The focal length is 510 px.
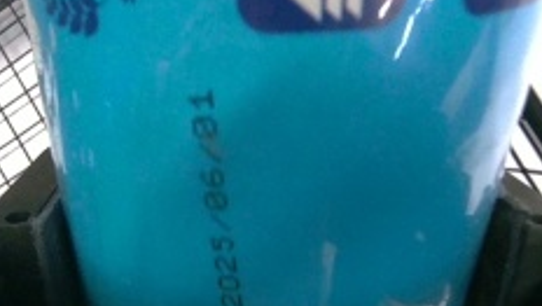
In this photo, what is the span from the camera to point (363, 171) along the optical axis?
2.13 inches

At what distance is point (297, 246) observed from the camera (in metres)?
0.057

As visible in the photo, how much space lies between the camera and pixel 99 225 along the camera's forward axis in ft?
0.200

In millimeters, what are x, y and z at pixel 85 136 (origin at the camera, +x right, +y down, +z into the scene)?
(-21, -2, 55)

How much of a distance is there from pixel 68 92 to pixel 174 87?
1.3cm

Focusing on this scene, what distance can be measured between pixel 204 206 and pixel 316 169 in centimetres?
1.3

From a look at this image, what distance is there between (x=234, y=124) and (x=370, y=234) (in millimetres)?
21

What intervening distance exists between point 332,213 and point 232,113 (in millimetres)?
16

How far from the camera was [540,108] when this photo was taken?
0.605ft

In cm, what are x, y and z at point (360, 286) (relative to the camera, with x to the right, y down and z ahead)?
(1.1, 1.6, 6.2)

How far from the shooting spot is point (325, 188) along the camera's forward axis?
54mm

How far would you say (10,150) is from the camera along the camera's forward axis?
194mm

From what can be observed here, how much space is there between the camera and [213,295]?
6.0cm

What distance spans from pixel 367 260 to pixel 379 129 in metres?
0.017

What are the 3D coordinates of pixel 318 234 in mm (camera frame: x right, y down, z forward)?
(5, 9, 57)

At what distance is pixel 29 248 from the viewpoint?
0.071 meters

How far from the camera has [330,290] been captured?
61 millimetres
